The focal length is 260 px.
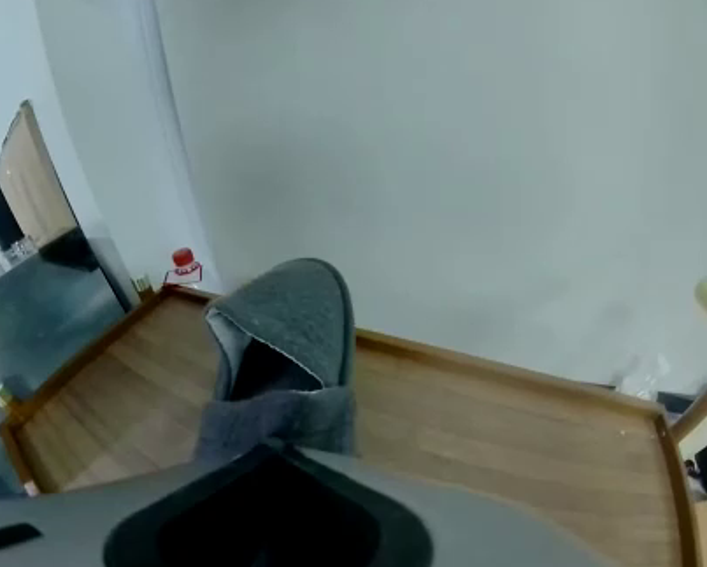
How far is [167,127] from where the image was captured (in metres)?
0.321

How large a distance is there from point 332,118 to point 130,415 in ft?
1.309

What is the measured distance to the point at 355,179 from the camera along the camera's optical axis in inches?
13.65

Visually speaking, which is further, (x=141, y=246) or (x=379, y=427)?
(x=141, y=246)

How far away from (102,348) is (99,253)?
14.5 centimetres

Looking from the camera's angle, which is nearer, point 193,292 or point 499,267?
point 193,292

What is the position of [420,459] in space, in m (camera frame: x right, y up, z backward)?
(0.058, -0.131, -0.184)

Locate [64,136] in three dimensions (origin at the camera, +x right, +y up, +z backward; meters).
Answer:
(-0.335, 0.205, -0.186)

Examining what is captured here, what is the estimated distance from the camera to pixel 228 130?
0.328 metres

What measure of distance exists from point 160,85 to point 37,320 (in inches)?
14.89

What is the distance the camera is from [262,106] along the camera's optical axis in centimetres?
30.7

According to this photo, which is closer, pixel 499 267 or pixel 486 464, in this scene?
pixel 486 464

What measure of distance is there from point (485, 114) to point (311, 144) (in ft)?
0.681

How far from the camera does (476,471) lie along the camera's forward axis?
17.7 centimetres

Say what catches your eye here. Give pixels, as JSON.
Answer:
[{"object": "slipper", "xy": [290, 341]}]

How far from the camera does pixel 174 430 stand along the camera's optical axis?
17.1cm

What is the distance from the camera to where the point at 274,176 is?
0.359 metres

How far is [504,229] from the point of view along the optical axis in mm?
344
